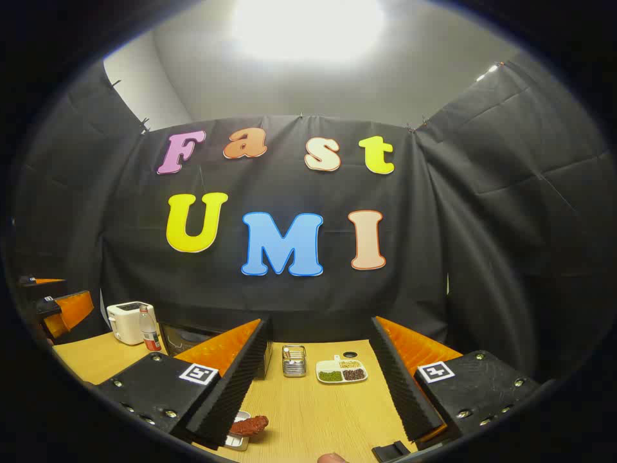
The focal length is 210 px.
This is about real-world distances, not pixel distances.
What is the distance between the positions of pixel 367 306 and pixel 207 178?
1.026 meters

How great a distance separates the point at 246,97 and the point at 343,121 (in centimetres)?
131.3

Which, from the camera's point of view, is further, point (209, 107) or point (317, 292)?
point (209, 107)

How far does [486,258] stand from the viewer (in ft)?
1.929

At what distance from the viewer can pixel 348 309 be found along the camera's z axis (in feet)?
2.635

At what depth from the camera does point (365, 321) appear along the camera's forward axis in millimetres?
791

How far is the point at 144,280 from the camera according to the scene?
764 mm

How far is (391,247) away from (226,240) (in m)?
0.734

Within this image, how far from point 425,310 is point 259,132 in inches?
52.94

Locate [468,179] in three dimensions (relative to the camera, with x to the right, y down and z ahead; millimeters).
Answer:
(727, -280, 708)

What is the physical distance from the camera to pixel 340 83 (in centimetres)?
144.1

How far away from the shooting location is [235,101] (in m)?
1.712

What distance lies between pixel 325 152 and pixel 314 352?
1.063m

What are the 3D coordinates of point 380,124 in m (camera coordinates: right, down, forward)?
(0.469, -0.808, 1.136)

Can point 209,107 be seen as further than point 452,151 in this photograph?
Yes

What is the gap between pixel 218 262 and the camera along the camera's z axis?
0.830 m

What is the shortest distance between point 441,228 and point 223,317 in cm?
109.5

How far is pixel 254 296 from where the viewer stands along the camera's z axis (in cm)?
80.2

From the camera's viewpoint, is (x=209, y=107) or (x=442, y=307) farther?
(x=209, y=107)

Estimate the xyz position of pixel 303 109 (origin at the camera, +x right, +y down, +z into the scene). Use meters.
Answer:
(-0.069, -1.425, 1.785)

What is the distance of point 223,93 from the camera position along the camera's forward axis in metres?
1.582
